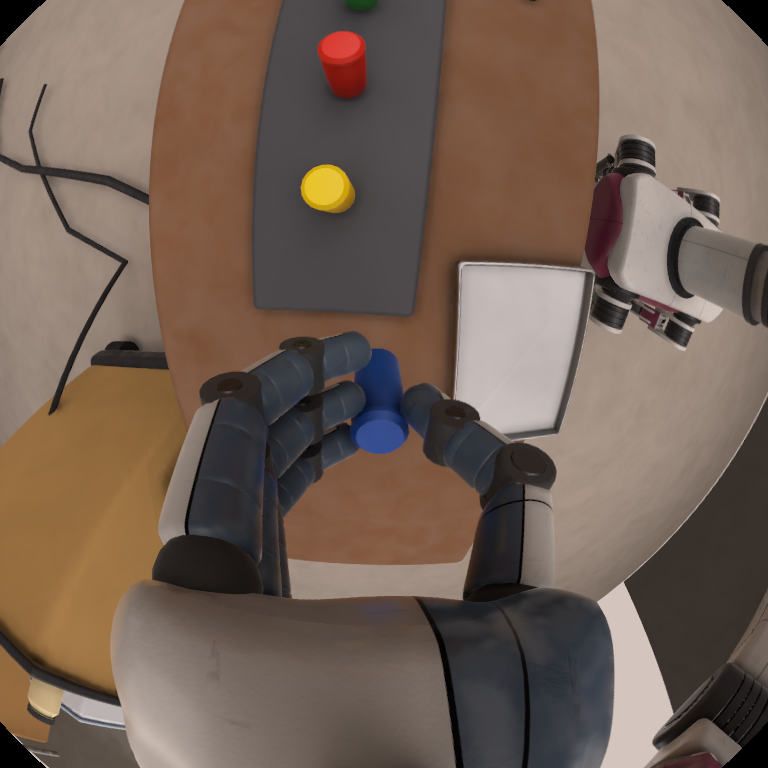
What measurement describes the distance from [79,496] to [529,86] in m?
0.92

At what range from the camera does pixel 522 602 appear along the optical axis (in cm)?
3.6

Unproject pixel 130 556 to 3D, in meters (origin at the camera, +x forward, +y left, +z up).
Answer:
(0.427, 0.544, -0.370)

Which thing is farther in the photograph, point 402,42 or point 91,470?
point 91,470

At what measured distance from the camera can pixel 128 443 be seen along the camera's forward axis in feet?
1.81

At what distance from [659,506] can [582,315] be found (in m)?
3.33

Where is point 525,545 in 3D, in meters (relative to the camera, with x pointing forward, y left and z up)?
(0.062, -0.034, -0.039)

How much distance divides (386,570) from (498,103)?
2.44 m

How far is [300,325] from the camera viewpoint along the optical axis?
0.25m

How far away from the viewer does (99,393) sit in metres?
0.69

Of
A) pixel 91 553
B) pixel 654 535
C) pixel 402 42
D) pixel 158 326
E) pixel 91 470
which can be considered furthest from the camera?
pixel 654 535

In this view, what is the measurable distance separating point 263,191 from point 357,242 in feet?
0.27

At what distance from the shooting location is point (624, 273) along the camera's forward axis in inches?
17.84

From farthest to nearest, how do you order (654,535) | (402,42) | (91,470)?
(654,535)
(91,470)
(402,42)

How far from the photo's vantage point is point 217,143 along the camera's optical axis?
16.4cm

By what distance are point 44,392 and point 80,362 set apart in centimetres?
66.9

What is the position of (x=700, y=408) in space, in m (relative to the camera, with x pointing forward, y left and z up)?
(1.391, -2.308, -0.179)

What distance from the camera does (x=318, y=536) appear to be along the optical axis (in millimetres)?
399

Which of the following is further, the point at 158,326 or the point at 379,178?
the point at 158,326

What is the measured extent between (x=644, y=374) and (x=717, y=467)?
8.590 ft

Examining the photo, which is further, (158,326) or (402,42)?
(158,326)

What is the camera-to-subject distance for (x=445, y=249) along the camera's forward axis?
8.62 inches

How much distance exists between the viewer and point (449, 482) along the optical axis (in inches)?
13.65
